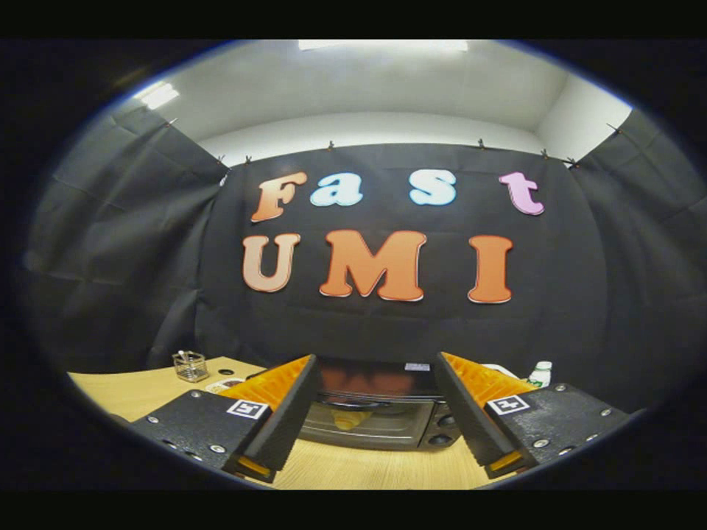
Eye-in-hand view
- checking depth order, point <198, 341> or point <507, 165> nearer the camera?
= point <507, 165>
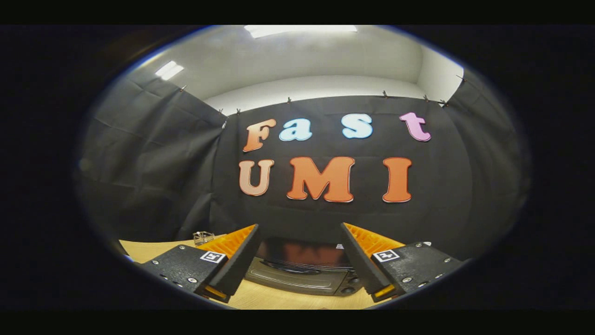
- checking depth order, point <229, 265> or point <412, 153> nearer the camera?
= point <229, 265>
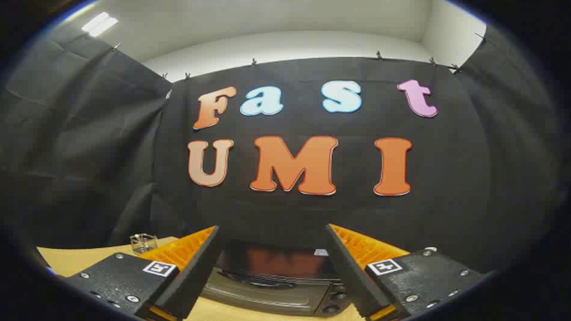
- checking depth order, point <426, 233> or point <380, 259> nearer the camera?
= point <380, 259>
